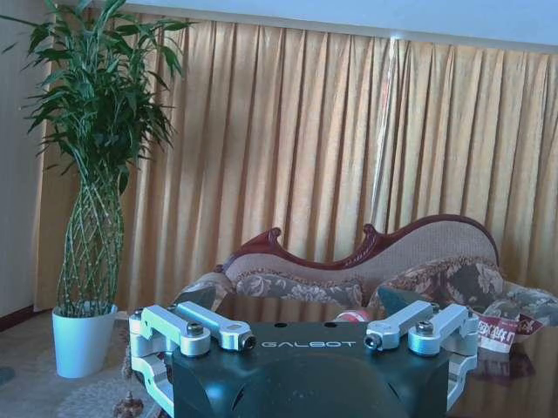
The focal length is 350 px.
Q1. Tell me the distance from the viewpoint to the surface at (508, 237). (Unit: feet) Leave out the unit.
A1. 8.6

Q2. What distance separates the surface at (470, 91) from the camera in feet? Leave out the unit.
A2. 8.5

Q3. The surface at (536, 68) — depth in feet? Leave out the unit.
A3. 8.5

Q4. What is the Euclidean distance between the surface at (413, 128) and the surface at (486, 160) in feet? Leave out the unit.
A4. 2.0

Q5. Would you say the surface at (406, 64) lies more than 20 ft from where the camera is? Return a boolean.
A5. False

Q6. what is distance of the surface at (486, 160) to the camera
(Unit: feet) Leave out the unit.
A6. 8.6

Q7. Taking 7 ft as the threshold, is the surface at (413, 128) beyond it from the camera? Return a boolean.
A7. True

Q8. I want to know how far the surface at (15, 310) is from the camera. (Unit: feet) Leave out the unit.
A8. 8.0

